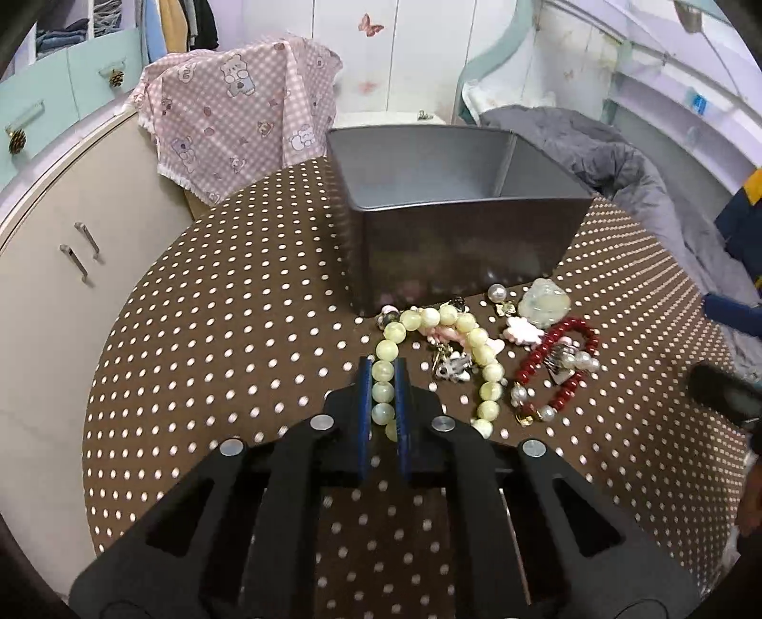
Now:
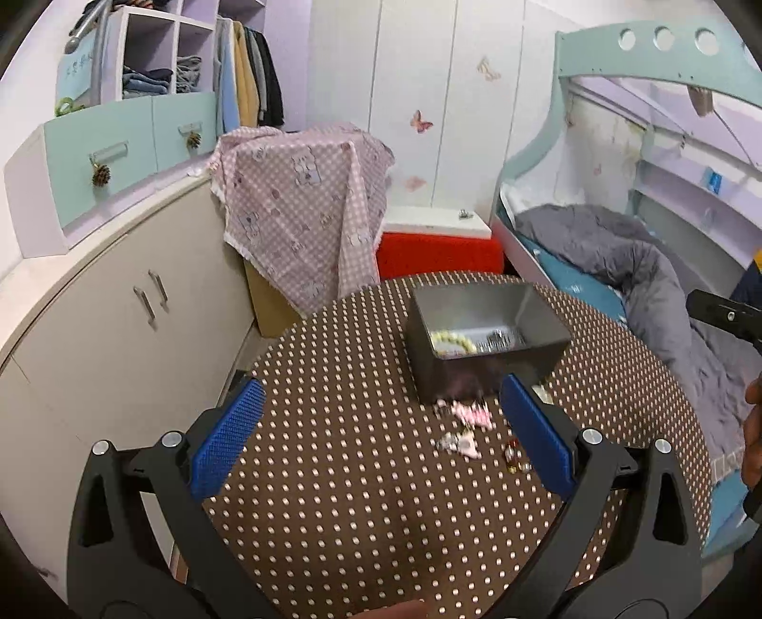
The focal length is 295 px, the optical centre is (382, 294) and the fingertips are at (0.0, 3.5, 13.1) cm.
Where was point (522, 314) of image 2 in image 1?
[505, 180]
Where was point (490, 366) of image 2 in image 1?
[464, 247]
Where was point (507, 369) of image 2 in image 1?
[493, 250]
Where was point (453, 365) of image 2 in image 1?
[394, 232]
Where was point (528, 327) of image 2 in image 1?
[518, 189]
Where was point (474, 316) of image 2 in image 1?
[432, 181]
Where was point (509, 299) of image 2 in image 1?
[484, 157]
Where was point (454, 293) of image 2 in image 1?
[396, 138]
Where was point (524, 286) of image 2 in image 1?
[506, 135]
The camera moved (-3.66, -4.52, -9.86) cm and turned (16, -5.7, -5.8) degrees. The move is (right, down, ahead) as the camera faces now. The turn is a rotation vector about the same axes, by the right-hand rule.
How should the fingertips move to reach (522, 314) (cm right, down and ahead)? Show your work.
Same point in image 1: (505, 180)
Lens distortion: too large to triangulate
Depth ≈ 31.5 cm
Right of the camera ≈ 16.2 cm
Down from the camera ≈ 2.4 cm
Offset = (right, down, depth) - fingertips = (16.2, 2.4, 31.5) - (0.0, 3.5, 13.1) = (16.2, -1.1, 18.4) cm
Between the fingers? no
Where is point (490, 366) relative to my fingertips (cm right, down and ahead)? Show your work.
Same point in image 1: (464, 247)
Lens distortion: too large to triangulate
Depth ≈ 22.3 cm
Right of the camera ≈ 8.8 cm
Down from the camera ≈ 5.9 cm
Offset = (right, down, depth) - fingertips = (8.8, 5.9, 22.3) - (0.0, 3.5, 13.1) = (8.8, 2.4, 9.2) cm
Between the fingers? no
